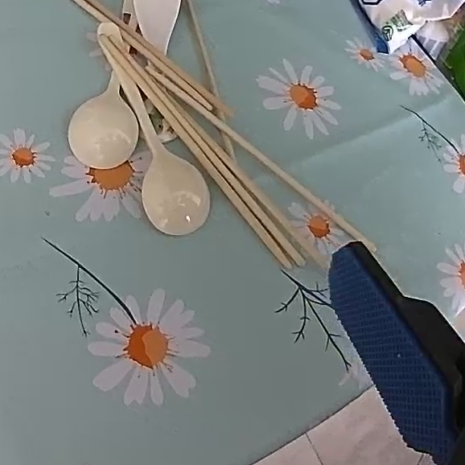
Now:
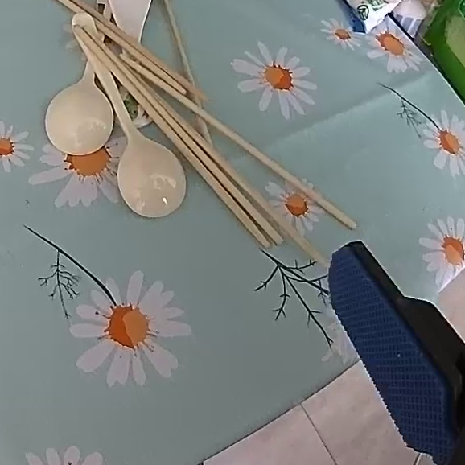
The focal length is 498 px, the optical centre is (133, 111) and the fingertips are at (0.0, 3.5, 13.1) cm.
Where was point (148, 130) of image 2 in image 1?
[173, 145]
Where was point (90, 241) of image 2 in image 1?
[111, 257]
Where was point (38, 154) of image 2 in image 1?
[59, 165]
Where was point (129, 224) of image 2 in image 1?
[151, 241]
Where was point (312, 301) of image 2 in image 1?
[331, 324]
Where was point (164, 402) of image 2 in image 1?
[180, 423]
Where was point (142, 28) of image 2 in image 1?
[168, 40]
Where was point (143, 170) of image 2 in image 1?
[167, 186]
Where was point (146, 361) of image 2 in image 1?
[164, 381]
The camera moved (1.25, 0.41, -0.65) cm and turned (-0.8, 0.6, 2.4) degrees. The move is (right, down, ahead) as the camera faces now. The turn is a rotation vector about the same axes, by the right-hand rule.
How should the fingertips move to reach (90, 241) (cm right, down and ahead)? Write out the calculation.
Match in image 1: (111, 257)
Lens distortion: small
Without the rotation = (111, 257) rotated by (0.8, -0.6, -2.4) degrees = (112, 250)
Parallax in x = 112 − 90 = 22 px
Pixels from centre = 112 − 133 = -21 px
Depth = (focal length × move right − pixels from centre × move ahead) ÷ parallax = (498 × 1.25 − (-21) × (-0.65)) ÷ 22 = (622.5 − 13.65) ÷ 22 = 608.85 ÷ 22 = 27.7 cm
Right of the camera ≈ -2.5 cm
Down from the camera ≈ 7.4 cm
Offset = (right, down, depth) − fingertips = (-2.5, 7.4, 27.7) − (0.0, 3.5, 13.1) = (-2.5, 3.9, 14.6) cm
Between the fingers? no
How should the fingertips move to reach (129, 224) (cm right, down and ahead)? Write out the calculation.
Match in image 1: (151, 241)
Lens distortion: small
Without the rotation = (151, 241) rotated by (0.8, -0.6, -2.4) degrees = (151, 233)
Parallax in x = 151 − 129 = 22 px
Pixels from centre = 151 − 133 = 18 px
Depth = (focal length × move right − pixels from centre × move ahead) ÷ parallax = (498 × 1.25 − 18 × (-0.65)) ÷ 22 = (622.5 − (-11.7)) ÷ 22 = 634.2 ÷ 22 = 28.8 cm
Right of the camera ≈ -0.3 cm
Down from the camera ≈ 6.7 cm
Offset = (right, down, depth) − fingertips = (-0.3, 6.7, 28.8) − (0.0, 3.5, 13.1) = (-0.3, 3.2, 15.7) cm
Between the fingers? no
